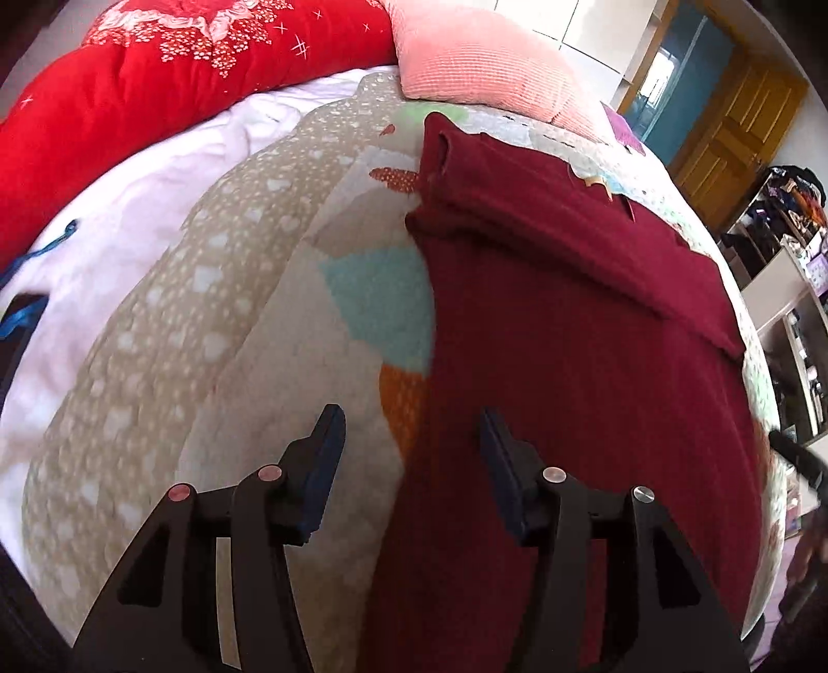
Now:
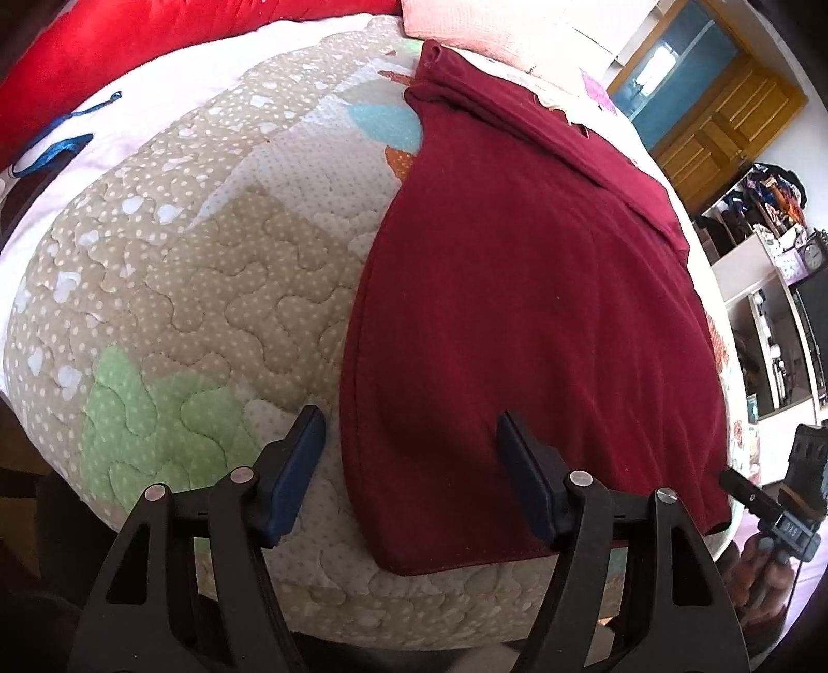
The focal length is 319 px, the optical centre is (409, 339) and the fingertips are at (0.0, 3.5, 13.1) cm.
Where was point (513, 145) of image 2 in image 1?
[558, 296]
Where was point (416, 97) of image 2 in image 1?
[424, 230]
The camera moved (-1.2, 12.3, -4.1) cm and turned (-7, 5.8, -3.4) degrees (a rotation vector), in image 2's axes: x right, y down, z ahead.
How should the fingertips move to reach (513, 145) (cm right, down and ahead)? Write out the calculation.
In image 1: (558, 296)
Lens distortion: too large to triangulate
Depth ≈ 21.8 cm
Right of the camera ≈ 8.5 cm
Down from the camera ≈ -15.9 cm
Offset = (right, down, depth) − fingertips = (8.5, -15.9, 21.8) − (0.0, 3.5, 13.1) = (8.5, -19.4, 8.7) cm
If I closed now, would that point be between the fingertips? no
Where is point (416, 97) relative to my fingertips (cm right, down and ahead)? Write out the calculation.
In image 1: (424, 230)
Lens distortion: too large to triangulate
Depth ≈ 22.3 cm
Right of the camera ≈ 0.6 cm
Down from the camera ≈ -21.4 cm
Offset = (right, down, depth) − fingertips = (0.6, -21.4, 22.3) − (0.0, 3.5, 13.1) = (0.6, -24.9, 9.2) cm
If I closed now, would that point be between the fingertips? no
